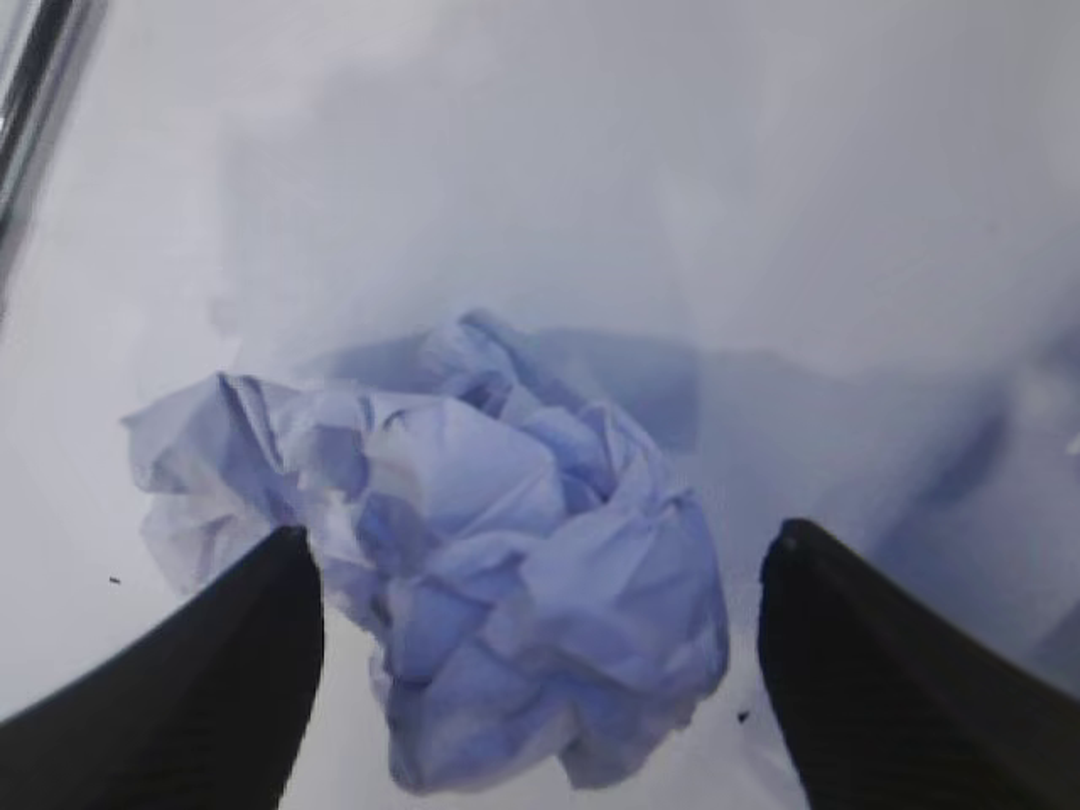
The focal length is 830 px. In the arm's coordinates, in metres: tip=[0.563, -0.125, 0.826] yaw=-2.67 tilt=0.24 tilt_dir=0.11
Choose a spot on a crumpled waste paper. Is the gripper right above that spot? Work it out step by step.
Crumpled waste paper: at (508, 557)
Where the gripper would land: (535, 546)
Offset right in the picture: about 0.002 m
Offset up in the picture: about 0.013 m
Picture right, in the arm's axes = (cos(yaw), sin(yaw)) = (cos(-2.67), sin(-2.67)) = (-0.891, -0.454)
Picture up, in the arm's axes = (-sin(yaw), cos(yaw)) = (0.454, -0.891)
Move = offset right * picture right + offset up * picture up = 0.002 * (-0.891, -0.454) + 0.013 * (0.454, -0.891) = (0.004, -0.012) m
Target = tip + move = (0.563, -0.125) + (0.004, -0.012) = (0.567, -0.137) m
Distance to move = sqrt(0.004^2 + (-0.012)^2) = 0.013 m
Lined up (within 0.02 m)? 0.013 < 0.02, so yes
